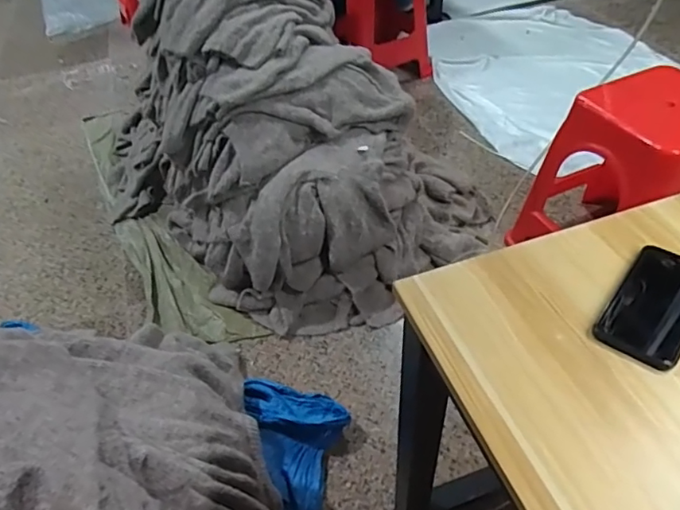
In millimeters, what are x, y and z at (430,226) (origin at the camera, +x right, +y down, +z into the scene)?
(260, -81, 1553)

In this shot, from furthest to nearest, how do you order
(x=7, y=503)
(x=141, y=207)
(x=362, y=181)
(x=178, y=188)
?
(x=141, y=207)
(x=178, y=188)
(x=362, y=181)
(x=7, y=503)

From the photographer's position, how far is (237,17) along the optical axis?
142.2 cm

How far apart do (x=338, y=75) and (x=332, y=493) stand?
1.04 meters

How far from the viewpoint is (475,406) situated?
49.8 centimetres

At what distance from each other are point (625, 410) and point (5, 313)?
1.57m

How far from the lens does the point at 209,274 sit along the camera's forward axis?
1.55 m

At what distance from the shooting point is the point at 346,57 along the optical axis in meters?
1.47

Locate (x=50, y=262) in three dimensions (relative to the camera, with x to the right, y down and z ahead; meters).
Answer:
(-0.911, 0.026, 1.616)

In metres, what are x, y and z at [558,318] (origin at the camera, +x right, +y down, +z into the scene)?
(0.228, 0.067, 0.561)

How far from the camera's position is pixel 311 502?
1086mm

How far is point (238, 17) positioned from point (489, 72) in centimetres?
122.3

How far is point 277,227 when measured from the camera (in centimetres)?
130.9

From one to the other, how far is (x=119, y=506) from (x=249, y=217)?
802mm

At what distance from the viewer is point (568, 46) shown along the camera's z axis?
2.30 m

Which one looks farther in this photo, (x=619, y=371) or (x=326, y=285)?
(x=326, y=285)

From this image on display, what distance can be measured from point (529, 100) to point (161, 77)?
136.5 cm

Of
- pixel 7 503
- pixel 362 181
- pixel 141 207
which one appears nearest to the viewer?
pixel 7 503

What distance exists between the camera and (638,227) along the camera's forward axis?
0.65m

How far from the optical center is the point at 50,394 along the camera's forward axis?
684 mm

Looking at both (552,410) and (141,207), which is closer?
(552,410)

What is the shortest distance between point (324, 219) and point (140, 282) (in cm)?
62.2

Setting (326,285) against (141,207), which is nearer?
(326,285)
